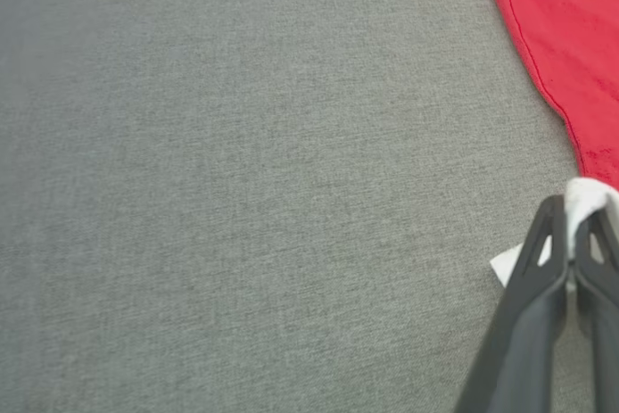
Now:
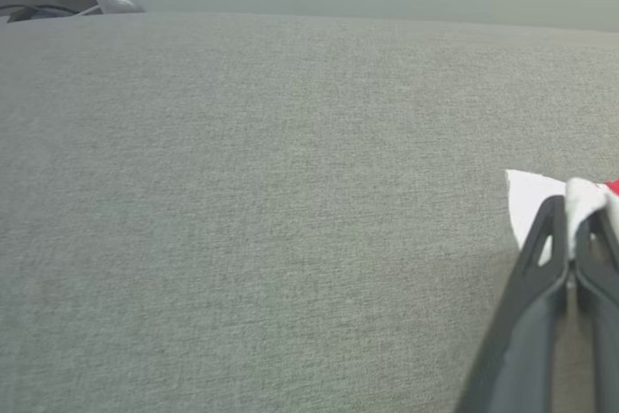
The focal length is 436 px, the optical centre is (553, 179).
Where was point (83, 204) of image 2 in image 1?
[74, 143]
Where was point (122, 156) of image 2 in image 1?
[107, 88]
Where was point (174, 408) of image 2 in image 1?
[216, 345]
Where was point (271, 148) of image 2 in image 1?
[271, 68]
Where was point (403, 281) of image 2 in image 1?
[439, 198]
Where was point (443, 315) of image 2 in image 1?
[487, 229]
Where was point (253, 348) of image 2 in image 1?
[291, 276]
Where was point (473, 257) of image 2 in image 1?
[509, 169]
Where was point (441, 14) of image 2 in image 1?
out of view
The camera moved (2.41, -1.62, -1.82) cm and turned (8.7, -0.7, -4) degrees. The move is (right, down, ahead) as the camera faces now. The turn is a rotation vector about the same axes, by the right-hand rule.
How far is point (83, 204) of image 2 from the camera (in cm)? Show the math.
In image 1: (74, 143)
Lens distortion: too large to triangulate
Estimated depth ≈ 21.9 cm
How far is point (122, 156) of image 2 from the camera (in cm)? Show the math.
In image 1: (107, 88)
Lens distortion: too large to triangulate
Estimated depth ≈ 24.2 cm
